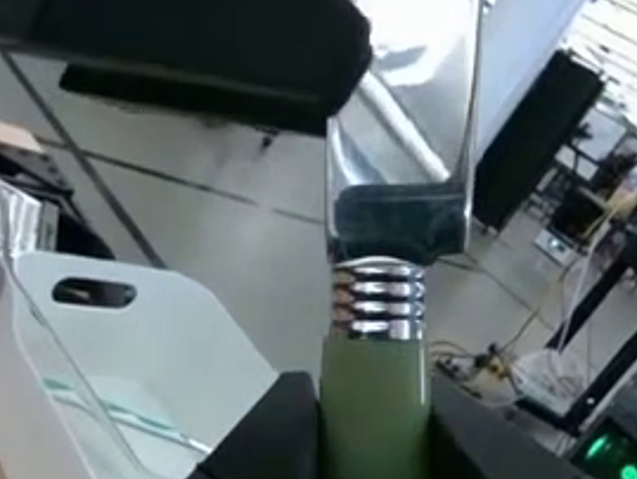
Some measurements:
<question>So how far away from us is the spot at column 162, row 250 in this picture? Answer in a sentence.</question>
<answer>I'd say 3.0 metres.</answer>
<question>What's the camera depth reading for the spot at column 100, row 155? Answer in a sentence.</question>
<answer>I'd say 3.5 metres.</answer>
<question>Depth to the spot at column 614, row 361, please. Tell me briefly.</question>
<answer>Estimated at 3.2 metres.</answer>
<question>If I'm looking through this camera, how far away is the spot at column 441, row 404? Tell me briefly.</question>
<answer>Looks like 0.1 metres.</answer>
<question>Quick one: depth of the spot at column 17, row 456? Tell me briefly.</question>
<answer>0.4 metres.</answer>
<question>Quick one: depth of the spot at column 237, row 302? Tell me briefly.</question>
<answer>Looks like 3.0 metres.</answer>
